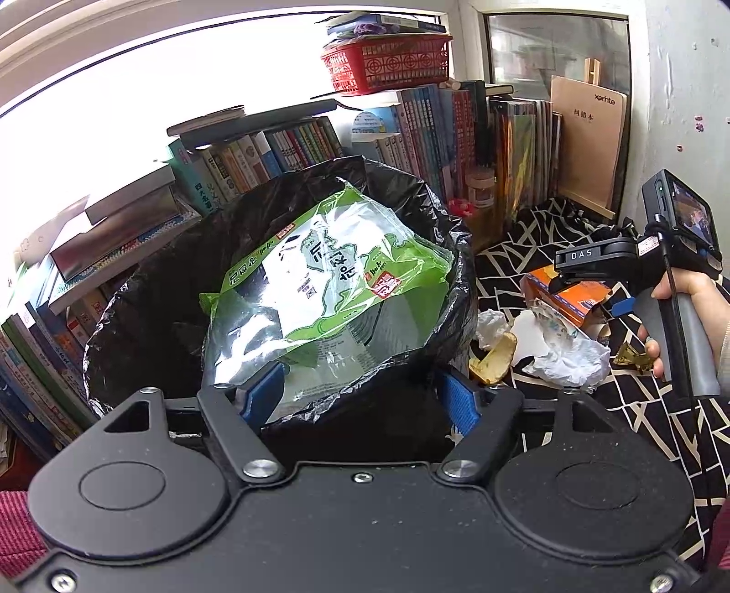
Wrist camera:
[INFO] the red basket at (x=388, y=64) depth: 0.438 meters
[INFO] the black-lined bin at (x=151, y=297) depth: 0.261 meters
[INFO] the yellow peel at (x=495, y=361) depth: 0.396 meters
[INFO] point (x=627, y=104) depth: 0.437 meters
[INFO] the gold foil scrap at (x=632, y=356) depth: 0.336 meters
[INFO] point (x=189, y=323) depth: 0.292 meters
